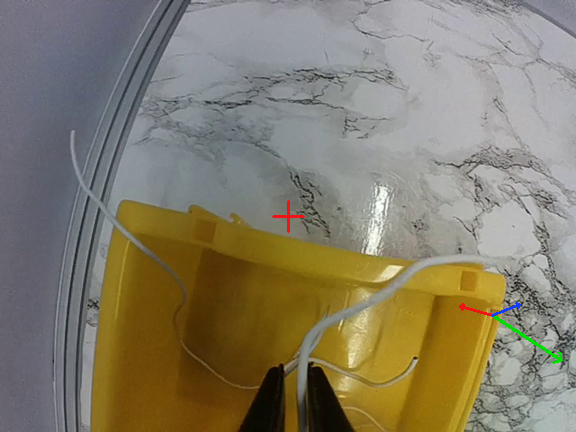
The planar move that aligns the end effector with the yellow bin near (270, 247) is 0.8 cm to the left and 4.1 cm up.
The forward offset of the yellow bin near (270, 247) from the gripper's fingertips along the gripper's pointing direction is 1.8 cm.
